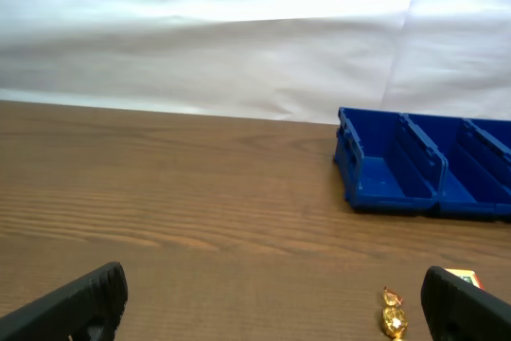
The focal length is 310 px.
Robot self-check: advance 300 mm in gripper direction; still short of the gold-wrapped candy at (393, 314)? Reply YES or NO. NO
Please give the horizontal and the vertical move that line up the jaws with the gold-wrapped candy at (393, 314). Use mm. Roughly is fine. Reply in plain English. To face the gold-wrapped candy at (393, 314) head-on, the hand should translate 99 mm to the right and 150 mm down.
